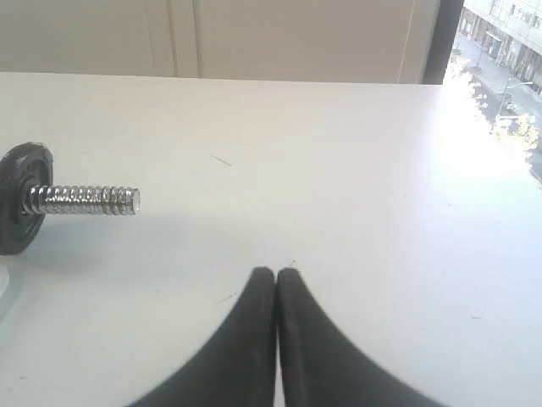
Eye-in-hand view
Q: From where the camera is, is point <446, 56> the more distant one compared to point <445, 125>?
A: Yes.
Q: Guess how far point <112, 236> is from the lens. [centimetres]
A: 34.6 cm.
Q: In this picture, how far from the camera is point <83, 365> (centimetres)?
A: 25.3 cm.
